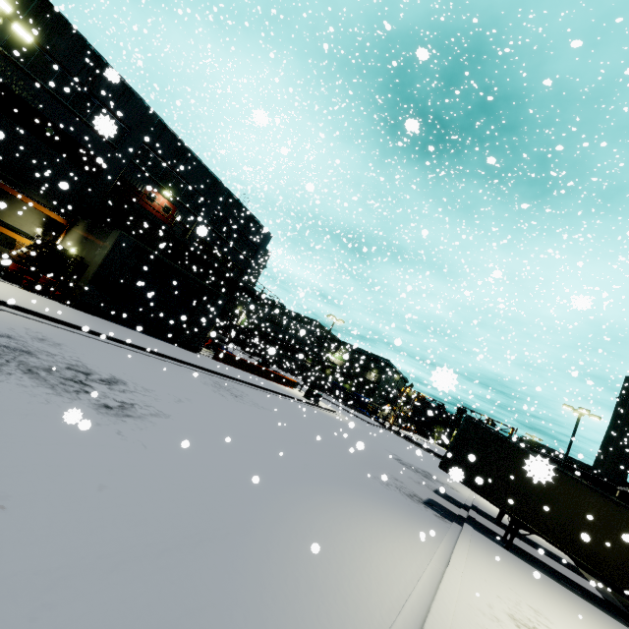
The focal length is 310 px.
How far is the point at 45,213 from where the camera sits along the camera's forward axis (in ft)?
69.1

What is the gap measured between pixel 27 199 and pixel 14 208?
219 centimetres

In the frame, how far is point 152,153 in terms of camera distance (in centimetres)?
2523

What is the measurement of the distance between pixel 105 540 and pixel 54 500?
3.04 ft

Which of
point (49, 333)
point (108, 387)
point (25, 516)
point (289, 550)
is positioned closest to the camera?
point (25, 516)

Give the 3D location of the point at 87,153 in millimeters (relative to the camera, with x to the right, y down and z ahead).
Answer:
(-15869, -11257, 22031)

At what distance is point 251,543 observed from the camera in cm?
538

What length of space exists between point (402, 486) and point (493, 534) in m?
4.29

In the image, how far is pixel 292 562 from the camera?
544 cm

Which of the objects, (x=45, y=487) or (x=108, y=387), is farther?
(x=108, y=387)

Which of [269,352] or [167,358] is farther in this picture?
[167,358]

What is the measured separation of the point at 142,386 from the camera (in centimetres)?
1070

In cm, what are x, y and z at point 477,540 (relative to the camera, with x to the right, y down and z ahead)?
(617, 856, 1194)

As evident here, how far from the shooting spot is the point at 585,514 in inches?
476

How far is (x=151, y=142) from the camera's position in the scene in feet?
81.7

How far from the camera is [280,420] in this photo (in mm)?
16969

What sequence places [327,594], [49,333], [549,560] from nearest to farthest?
[327,594], [49,333], [549,560]

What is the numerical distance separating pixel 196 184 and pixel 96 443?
27630mm

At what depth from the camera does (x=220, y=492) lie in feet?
21.4

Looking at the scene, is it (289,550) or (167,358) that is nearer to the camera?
(289,550)

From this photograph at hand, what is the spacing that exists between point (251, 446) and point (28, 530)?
7.08 m

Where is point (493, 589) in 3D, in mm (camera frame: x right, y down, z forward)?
(4589, 7028, 8047)

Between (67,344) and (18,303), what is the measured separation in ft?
10.7
